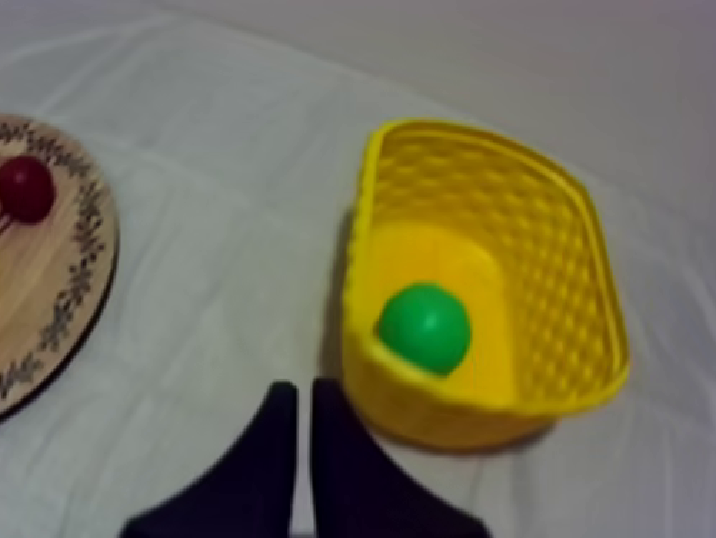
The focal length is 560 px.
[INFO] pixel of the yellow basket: (572, 286)
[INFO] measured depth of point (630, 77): 48.8cm
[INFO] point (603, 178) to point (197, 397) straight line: 47.8cm
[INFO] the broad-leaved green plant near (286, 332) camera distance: no broad-leaved green plant in view
